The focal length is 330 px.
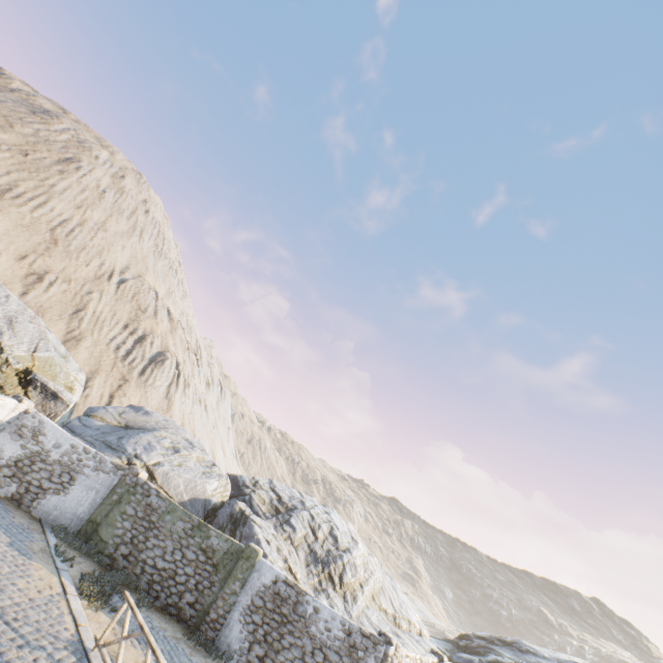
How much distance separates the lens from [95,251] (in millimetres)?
48875

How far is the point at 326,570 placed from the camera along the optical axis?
19000mm

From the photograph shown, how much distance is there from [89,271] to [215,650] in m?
48.4

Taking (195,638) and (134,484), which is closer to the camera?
(195,638)

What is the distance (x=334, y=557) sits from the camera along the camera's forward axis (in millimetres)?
20031

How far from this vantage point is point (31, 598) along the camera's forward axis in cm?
889

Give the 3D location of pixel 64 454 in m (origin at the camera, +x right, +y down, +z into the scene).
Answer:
(-11.65, 5.36, 14.48)

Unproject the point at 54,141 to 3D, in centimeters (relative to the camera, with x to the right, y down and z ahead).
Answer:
(-4483, -3075, 5362)

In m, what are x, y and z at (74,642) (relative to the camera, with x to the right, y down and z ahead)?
(-6.43, 7.78, 8.28)

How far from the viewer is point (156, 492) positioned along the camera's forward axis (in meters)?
14.3

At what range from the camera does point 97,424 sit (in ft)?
61.2

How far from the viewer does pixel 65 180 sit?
49.6 m

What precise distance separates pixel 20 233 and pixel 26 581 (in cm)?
4307

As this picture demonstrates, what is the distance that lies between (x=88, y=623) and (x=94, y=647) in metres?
1.16

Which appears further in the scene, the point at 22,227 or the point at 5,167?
the point at 5,167

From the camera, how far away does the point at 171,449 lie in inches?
738

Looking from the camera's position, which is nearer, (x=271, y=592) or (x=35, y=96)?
(x=271, y=592)

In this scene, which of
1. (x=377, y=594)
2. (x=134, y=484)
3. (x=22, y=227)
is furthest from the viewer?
(x=22, y=227)

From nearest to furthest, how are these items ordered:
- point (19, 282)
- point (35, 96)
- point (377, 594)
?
point (377, 594)
point (19, 282)
point (35, 96)

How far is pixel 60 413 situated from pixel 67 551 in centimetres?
693

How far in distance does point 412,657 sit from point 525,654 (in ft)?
52.0

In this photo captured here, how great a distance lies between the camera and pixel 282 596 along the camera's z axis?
12.6m

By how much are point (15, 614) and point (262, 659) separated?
7938 mm
